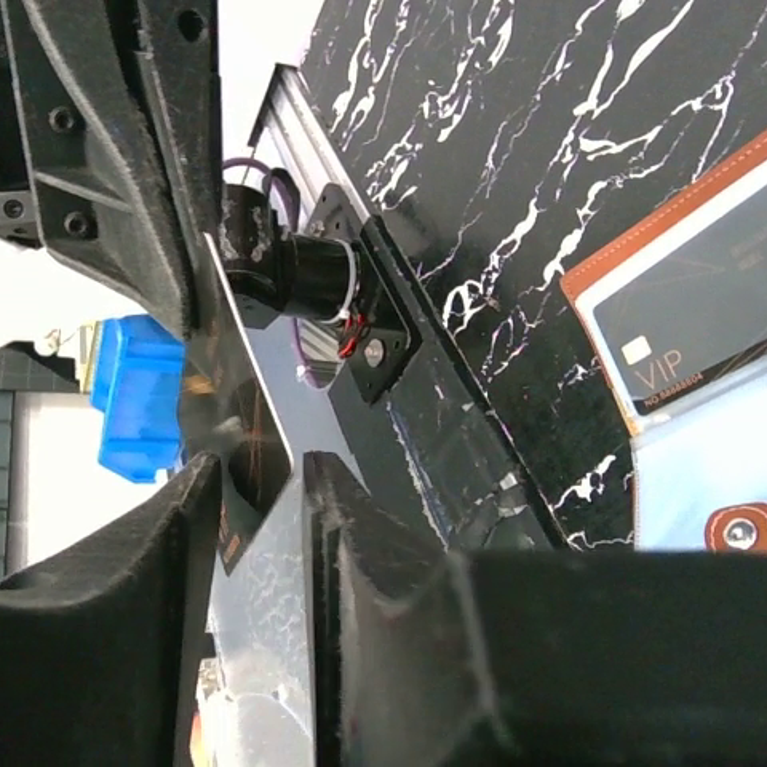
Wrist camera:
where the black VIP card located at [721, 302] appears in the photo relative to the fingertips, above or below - Above
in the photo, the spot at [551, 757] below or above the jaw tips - Below
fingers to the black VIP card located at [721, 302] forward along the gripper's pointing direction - 8.5 centimeters
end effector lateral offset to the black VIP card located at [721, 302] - Right 16.6 centimeters
